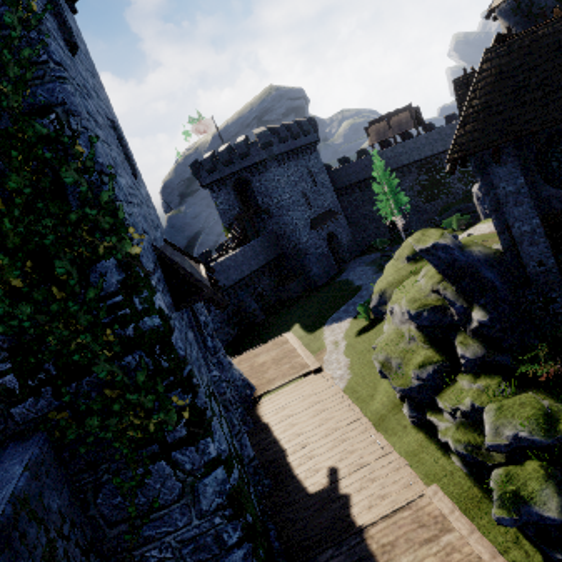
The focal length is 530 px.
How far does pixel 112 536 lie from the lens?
863 centimetres

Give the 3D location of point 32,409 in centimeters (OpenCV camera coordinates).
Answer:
(-358, 178, 819)

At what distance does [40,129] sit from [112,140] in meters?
4.05

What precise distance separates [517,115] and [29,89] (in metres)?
15.2

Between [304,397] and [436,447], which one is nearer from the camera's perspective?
[304,397]

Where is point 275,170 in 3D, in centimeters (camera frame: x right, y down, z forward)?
(-46, -1176, 5468)

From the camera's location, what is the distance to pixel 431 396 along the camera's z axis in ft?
66.1

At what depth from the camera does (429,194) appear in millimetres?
61323

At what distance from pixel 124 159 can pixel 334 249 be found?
50327 millimetres

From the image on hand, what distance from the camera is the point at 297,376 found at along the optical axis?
17.3 metres

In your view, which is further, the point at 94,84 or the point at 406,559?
the point at 94,84

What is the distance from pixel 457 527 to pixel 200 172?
54425 millimetres

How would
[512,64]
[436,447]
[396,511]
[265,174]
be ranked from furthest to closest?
[265,174] → [436,447] → [512,64] → [396,511]

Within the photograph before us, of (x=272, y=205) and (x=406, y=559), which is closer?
(x=406, y=559)

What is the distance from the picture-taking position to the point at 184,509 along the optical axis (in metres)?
8.76

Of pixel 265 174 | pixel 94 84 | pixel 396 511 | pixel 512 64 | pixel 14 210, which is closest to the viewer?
pixel 14 210

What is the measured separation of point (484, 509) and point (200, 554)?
1157 centimetres

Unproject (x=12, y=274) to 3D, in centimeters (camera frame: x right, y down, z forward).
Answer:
(-380, -15, 778)

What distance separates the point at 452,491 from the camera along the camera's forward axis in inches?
726

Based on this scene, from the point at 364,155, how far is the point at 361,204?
6.74 meters

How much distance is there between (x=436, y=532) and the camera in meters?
8.89

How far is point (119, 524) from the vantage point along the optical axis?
863 centimetres

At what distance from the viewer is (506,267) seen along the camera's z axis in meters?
19.5
